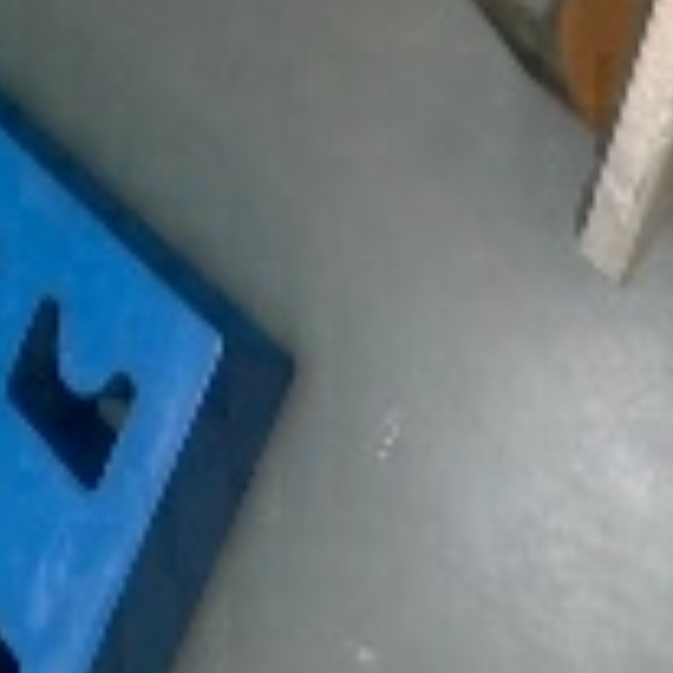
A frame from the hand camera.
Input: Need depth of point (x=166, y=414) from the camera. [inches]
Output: I'd say 13.1 inches.
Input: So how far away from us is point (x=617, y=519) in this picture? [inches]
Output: Maybe 12.5 inches.
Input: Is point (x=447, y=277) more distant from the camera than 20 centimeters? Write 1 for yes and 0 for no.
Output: 1
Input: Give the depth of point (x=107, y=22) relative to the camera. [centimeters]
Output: The camera is 42.5 centimeters from point (x=107, y=22).
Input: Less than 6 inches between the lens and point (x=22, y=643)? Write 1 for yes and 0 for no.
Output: 0
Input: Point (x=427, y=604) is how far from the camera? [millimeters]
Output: 342 millimeters, roughly.
